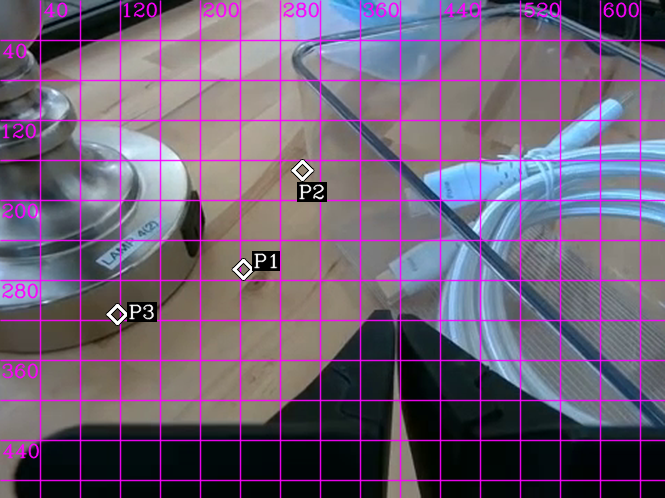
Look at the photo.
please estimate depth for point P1 0.244 meters.
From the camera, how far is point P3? 0.205 meters, roughly.
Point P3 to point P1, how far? ~0.065 meters
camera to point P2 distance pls About 0.304 meters.
